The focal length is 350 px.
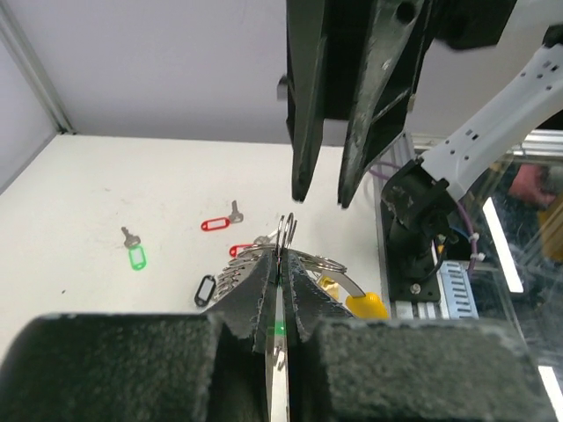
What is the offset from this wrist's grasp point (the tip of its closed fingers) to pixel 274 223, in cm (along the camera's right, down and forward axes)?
(-1.3, -0.2, 43.2)

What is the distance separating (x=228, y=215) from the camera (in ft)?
1.957

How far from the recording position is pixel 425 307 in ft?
1.565

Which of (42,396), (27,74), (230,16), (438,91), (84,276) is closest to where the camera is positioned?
(42,396)

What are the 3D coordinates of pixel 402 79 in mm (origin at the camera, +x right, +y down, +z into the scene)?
(60, -67, 171)

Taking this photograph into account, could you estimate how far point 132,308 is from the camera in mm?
486

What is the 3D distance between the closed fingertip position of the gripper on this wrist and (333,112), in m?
0.092

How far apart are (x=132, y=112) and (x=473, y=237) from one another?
2.428 feet

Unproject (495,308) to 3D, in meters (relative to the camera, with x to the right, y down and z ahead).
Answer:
(0.294, 0.129, 0.469)

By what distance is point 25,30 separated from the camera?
676mm

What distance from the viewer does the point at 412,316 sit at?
46.7 cm

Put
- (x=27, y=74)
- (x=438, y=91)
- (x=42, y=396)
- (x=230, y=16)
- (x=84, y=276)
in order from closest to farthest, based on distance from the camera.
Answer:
(x=42, y=396), (x=84, y=276), (x=230, y=16), (x=438, y=91), (x=27, y=74)

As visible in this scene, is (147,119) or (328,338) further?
(147,119)

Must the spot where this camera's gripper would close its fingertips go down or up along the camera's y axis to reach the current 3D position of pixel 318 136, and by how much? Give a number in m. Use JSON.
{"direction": "up", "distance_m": 0.053}

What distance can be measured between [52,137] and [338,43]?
846mm

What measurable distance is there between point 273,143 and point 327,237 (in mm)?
324

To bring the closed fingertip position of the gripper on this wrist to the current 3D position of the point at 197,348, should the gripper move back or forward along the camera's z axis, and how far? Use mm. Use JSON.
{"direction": "back", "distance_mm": 117}

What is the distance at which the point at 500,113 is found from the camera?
38.9cm

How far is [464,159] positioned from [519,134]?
0.198 feet

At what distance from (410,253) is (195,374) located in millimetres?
516

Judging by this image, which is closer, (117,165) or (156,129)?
(117,165)

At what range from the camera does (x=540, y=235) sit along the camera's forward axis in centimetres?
55.3

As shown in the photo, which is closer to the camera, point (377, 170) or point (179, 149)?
point (377, 170)

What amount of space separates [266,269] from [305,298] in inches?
1.09

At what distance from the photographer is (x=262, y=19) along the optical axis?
0.606m

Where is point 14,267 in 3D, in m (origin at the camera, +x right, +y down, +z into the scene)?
(-0.422, 0.084, 0.538)

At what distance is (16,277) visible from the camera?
52.7 centimetres
